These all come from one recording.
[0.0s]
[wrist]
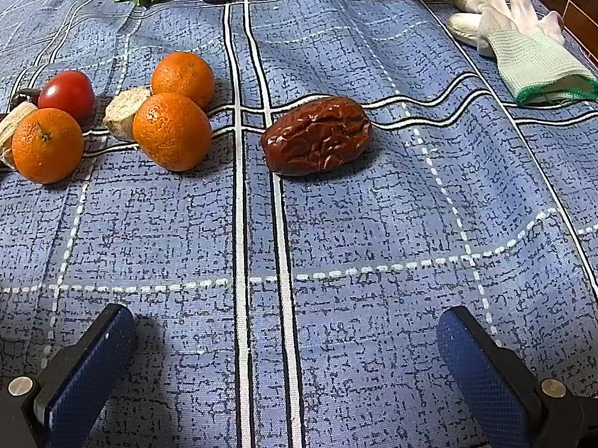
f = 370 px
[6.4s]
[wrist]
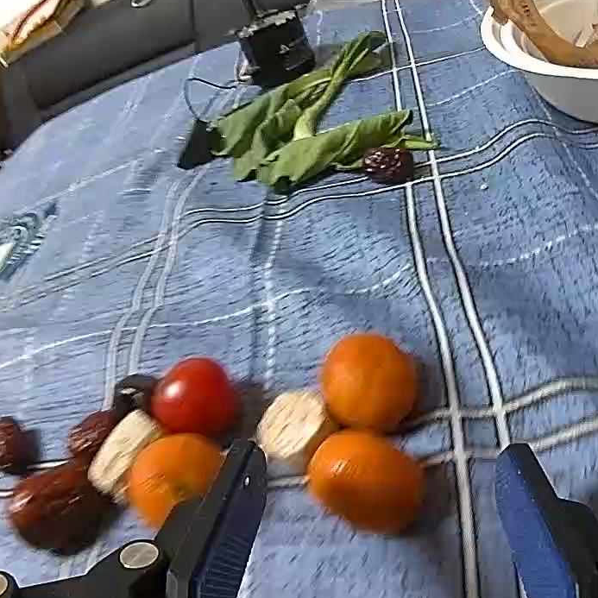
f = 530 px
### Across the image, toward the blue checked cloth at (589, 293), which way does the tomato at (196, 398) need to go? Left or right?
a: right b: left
a

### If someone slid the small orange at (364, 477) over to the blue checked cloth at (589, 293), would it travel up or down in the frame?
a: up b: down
a

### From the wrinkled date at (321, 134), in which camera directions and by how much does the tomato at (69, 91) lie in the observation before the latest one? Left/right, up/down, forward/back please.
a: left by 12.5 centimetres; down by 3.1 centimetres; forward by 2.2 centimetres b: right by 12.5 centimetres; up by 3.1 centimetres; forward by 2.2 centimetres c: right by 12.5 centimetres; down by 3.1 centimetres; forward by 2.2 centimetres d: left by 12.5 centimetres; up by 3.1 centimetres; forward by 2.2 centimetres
d

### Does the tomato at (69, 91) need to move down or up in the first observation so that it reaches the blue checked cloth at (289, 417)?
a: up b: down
b

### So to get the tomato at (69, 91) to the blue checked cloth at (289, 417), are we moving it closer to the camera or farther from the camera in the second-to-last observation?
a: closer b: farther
a

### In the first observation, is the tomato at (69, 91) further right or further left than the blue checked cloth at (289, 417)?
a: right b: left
b

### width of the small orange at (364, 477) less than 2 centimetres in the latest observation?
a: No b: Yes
a

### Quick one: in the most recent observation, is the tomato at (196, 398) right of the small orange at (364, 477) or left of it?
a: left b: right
a

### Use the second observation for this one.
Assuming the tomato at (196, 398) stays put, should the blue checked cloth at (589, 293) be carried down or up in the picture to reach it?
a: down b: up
a

